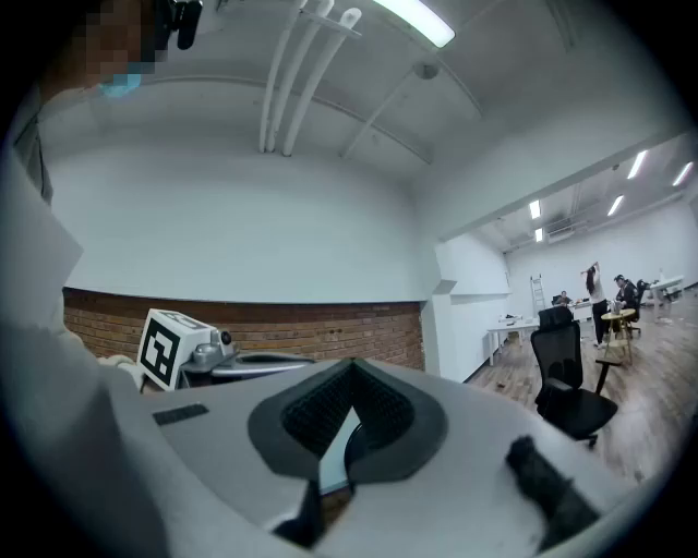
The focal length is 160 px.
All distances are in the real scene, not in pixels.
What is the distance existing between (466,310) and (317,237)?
9.144 feet

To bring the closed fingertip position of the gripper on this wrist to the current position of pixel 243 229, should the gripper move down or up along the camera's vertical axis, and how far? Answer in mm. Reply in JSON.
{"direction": "up", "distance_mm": 402}

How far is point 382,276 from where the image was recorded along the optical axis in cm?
154.7

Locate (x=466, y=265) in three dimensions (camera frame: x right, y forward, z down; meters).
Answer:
(2.095, 2.695, -0.255)

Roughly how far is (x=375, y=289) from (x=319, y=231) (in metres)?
0.70

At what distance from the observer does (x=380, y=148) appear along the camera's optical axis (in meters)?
1.67

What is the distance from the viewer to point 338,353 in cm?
129.1

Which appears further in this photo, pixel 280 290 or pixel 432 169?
pixel 432 169

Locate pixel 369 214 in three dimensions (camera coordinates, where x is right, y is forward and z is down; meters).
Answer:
(0.174, 1.659, -0.683)

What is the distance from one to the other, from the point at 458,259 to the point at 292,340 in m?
2.78

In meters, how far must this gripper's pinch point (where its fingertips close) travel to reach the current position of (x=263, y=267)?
1.11

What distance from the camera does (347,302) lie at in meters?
1.30

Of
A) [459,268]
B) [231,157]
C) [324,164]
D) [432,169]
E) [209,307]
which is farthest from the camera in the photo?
[459,268]

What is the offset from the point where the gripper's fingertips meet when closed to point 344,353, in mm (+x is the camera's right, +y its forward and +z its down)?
(-64, 1207, 572)

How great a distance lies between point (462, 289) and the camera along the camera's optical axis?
238.2 centimetres

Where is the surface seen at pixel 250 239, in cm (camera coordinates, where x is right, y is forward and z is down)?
(-70.8, 102.1, -27.7)

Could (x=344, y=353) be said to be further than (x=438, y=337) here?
No

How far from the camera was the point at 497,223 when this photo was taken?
3.39m

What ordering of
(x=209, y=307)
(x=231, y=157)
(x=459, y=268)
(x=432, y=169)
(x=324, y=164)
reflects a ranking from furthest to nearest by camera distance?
(x=459, y=268)
(x=432, y=169)
(x=324, y=164)
(x=231, y=157)
(x=209, y=307)

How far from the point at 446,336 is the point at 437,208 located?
1.57 m

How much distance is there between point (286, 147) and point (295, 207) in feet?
2.06

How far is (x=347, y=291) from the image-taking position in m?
1.32

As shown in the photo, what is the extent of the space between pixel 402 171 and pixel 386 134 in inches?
25.48

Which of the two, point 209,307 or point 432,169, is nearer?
point 209,307

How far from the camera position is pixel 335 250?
53.18 inches

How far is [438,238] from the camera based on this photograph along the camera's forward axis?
6.137 ft

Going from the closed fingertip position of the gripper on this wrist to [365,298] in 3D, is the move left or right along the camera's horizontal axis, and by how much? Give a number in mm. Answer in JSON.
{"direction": "right", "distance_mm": 120}
